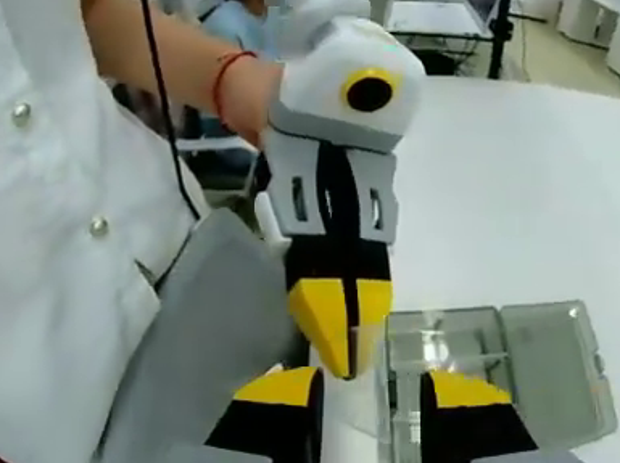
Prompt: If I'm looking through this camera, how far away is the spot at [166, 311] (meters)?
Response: about 0.247 m

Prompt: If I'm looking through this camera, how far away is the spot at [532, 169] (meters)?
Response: about 0.474 m

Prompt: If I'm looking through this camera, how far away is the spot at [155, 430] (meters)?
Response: about 0.211 m

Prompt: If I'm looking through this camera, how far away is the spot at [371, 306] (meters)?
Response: about 0.156 m

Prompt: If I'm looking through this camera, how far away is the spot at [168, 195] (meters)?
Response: about 0.259 m

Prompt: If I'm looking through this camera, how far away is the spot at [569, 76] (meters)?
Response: about 2.190 m

